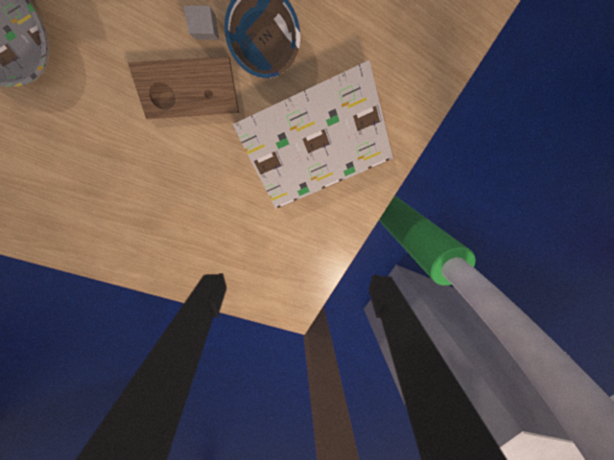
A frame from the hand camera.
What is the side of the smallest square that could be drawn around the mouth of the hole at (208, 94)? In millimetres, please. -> 11
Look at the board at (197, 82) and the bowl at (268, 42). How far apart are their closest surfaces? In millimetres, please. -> 11
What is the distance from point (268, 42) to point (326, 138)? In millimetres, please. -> 135
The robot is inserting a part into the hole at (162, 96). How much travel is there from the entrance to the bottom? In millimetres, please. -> 8
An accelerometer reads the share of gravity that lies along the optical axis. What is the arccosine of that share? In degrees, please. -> 27
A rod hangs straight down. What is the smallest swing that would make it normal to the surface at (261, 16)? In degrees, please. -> 0
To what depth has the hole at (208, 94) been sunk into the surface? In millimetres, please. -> 5
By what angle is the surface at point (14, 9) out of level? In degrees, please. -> 0
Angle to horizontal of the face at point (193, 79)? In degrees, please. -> 0
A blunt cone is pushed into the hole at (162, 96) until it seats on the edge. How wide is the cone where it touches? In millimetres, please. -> 32
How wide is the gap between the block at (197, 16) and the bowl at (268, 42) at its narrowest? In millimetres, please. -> 12
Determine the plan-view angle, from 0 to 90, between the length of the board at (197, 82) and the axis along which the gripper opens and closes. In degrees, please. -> 5
